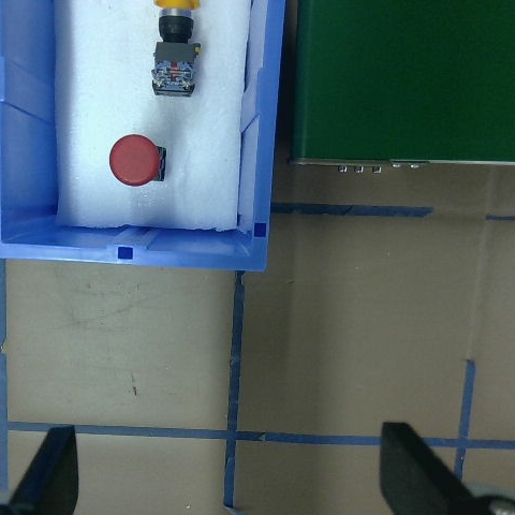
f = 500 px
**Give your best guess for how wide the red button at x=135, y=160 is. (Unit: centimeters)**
about 4.0 centimeters

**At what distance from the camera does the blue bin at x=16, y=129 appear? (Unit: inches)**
about 14.6 inches

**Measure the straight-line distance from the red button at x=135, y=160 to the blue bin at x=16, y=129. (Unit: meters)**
about 0.091 meters

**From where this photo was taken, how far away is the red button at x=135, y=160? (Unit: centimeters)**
about 37.2 centimeters

